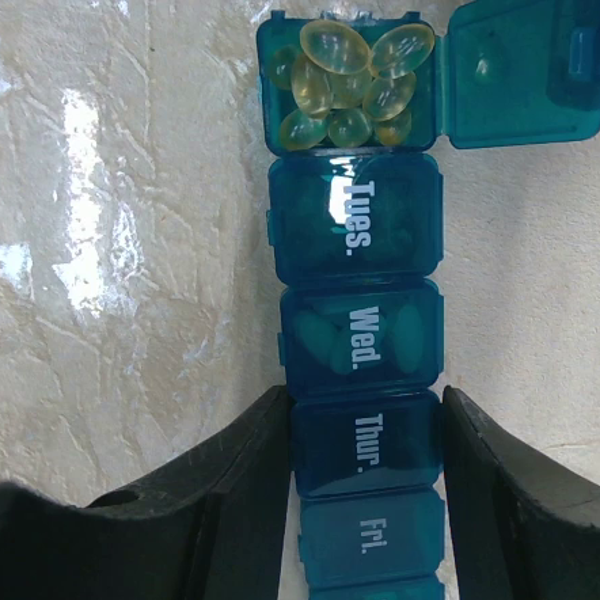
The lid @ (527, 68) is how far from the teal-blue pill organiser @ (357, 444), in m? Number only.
0.091
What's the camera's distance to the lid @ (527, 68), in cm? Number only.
9.9
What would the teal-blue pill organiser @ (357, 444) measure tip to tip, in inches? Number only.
1.5
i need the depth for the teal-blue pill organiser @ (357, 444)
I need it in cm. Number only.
13.5
